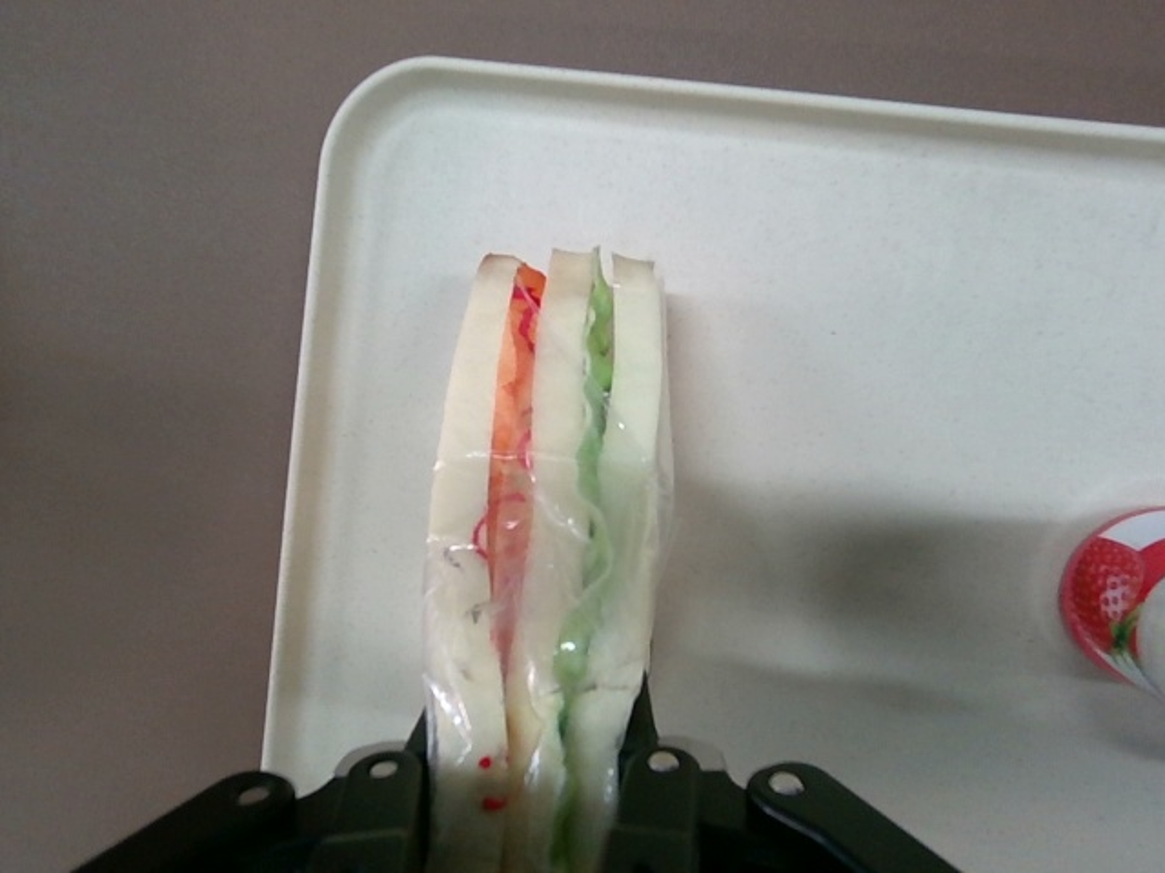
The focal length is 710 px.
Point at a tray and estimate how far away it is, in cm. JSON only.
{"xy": [874, 273], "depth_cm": 19.6}
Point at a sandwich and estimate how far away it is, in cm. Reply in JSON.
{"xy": [548, 582], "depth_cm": 12.7}
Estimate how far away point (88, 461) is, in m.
0.252
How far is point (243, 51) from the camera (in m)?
0.225
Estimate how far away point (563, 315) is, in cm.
14.7
